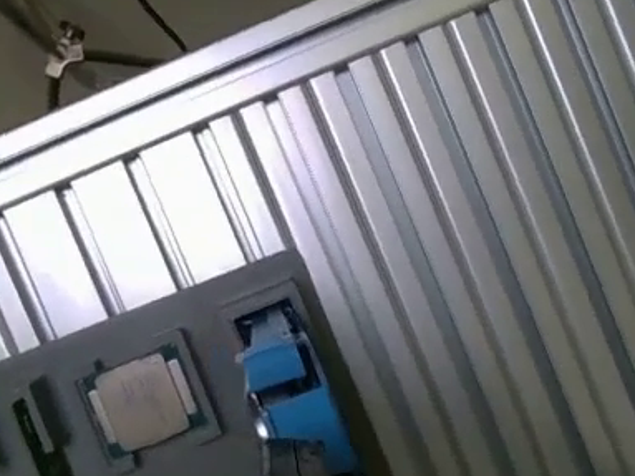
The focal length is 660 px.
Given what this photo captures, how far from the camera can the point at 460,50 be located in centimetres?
35.7

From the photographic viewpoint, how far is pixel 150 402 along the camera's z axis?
0.314m

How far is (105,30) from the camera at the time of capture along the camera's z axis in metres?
1.076

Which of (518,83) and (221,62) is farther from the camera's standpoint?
(518,83)

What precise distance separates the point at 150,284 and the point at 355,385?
121 mm

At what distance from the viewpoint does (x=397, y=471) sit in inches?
13.73

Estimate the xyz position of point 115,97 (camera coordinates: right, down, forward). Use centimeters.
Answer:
(-10.5, -7.3, 33.3)

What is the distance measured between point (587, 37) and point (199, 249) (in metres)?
0.231

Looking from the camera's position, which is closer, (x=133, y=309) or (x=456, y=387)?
(x=133, y=309)

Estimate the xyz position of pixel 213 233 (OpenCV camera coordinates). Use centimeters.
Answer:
(-5.5, -0.2, 34.0)

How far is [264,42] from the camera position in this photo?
34.1 cm

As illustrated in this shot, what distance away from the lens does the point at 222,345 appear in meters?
0.330

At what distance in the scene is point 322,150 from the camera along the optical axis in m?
0.346

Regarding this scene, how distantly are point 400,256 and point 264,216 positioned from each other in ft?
0.243

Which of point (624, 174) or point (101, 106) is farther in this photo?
point (624, 174)

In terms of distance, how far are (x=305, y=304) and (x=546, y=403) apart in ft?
0.457

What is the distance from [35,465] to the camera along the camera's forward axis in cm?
29.7

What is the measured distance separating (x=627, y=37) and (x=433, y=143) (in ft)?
0.380

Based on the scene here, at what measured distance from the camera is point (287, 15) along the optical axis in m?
0.344

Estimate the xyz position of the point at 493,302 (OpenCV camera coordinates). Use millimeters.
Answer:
(92, 35, 356)

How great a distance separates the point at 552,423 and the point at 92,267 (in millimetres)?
258
